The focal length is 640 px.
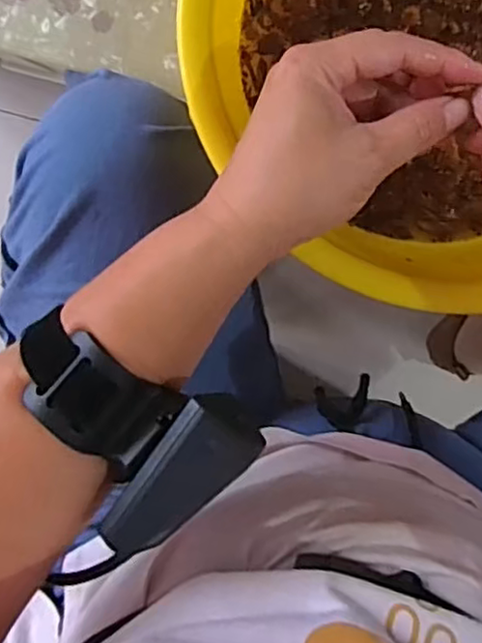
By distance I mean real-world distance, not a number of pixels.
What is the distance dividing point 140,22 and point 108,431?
10.42 inches

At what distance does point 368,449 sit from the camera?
0.39m

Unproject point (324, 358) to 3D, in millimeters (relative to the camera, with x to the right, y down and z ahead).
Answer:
(111, 40, 897)

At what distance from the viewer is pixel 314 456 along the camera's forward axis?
0.39 m

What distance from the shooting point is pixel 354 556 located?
1.081 ft

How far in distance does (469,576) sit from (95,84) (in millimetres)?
317

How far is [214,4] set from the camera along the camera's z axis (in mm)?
301

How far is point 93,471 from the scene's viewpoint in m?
0.28

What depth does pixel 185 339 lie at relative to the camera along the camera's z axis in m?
0.27

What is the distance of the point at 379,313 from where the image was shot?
88.6cm

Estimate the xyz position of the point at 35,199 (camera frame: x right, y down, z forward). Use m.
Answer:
(-0.116, -0.070, 0.356)

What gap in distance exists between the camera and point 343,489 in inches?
13.96

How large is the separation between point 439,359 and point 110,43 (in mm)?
593

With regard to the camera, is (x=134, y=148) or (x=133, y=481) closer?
(x=133, y=481)

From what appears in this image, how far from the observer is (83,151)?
33.5 centimetres

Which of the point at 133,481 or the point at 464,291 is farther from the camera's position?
the point at 464,291

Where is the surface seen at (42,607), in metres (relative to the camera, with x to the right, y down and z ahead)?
(-0.120, 0.164, 0.437)

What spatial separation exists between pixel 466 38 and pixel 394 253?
0.14 meters

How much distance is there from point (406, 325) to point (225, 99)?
619mm

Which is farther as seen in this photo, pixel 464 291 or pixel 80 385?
pixel 464 291

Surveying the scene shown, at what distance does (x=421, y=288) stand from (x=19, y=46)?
299mm
